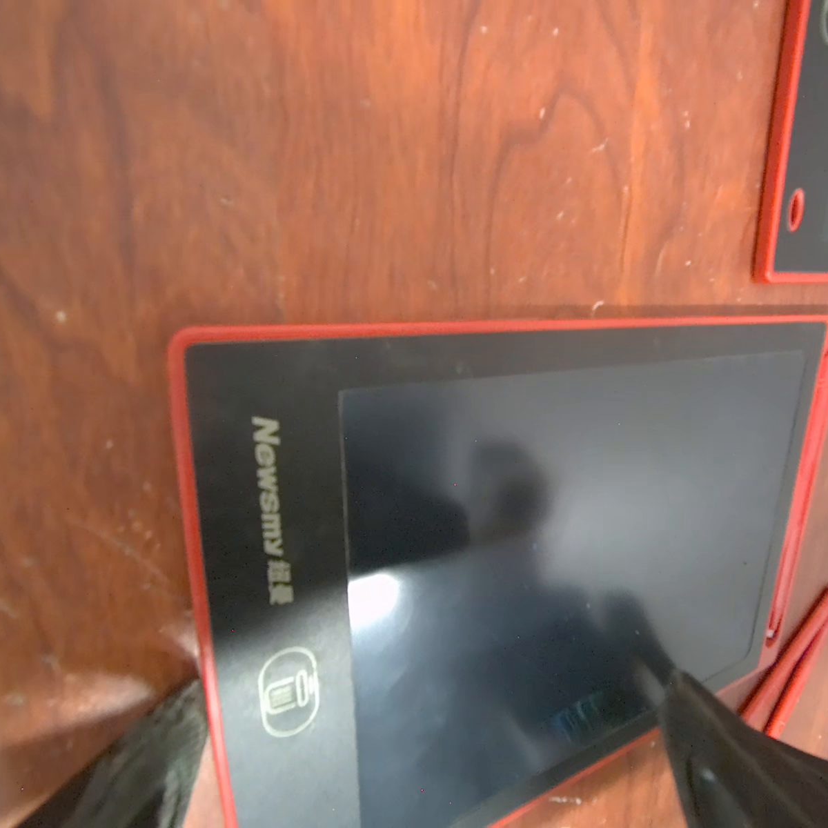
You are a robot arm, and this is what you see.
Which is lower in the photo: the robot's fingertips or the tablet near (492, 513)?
In the photo, the robot's fingertips appear lower than the tablet near (492, 513).
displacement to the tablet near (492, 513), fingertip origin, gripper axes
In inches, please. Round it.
0 inches to the right, 1 inch up, 1 inch forward.
